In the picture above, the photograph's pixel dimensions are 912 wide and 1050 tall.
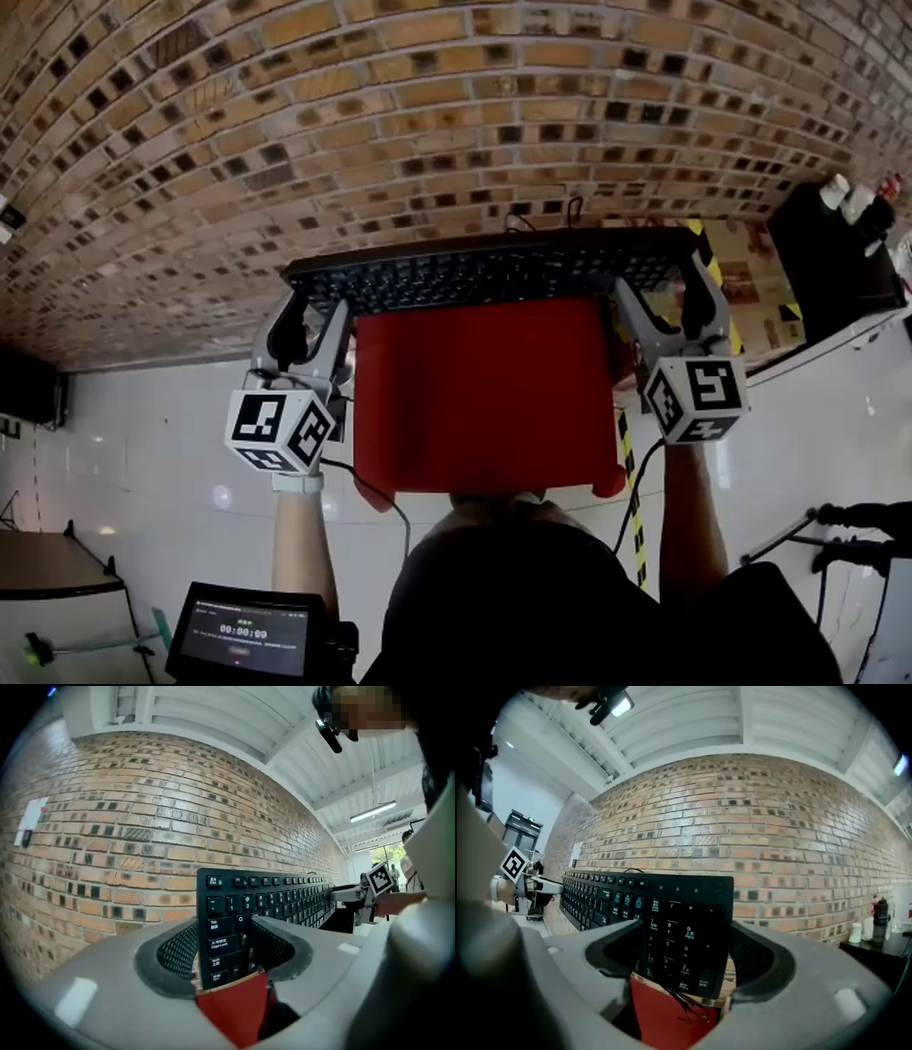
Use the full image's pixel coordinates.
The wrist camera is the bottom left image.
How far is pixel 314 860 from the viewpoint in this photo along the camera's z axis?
1.083 meters

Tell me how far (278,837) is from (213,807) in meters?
0.533

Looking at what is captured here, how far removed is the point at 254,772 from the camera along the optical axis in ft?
2.746

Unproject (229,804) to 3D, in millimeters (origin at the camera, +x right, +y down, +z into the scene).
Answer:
(13, -371, 597)

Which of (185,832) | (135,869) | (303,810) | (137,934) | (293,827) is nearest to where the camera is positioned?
(137,934)

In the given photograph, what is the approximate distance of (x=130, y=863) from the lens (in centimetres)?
32.4

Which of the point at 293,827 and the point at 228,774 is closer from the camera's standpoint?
the point at 228,774

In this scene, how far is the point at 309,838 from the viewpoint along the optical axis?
1.143 metres

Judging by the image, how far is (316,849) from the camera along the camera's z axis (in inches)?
47.92

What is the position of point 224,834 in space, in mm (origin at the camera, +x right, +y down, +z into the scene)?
(-15, -159, 539)

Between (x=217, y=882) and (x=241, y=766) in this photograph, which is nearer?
(x=217, y=882)

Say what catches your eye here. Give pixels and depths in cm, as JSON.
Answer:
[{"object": "keyboard", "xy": [227, 928], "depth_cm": 9.0}]

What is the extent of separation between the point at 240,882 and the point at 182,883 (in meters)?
0.361

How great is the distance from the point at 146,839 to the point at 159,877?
16.2cm

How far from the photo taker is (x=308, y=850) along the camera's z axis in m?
1.050

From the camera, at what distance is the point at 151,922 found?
32.2 centimetres

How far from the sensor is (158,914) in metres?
0.342

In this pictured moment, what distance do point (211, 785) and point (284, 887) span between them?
2.295 ft
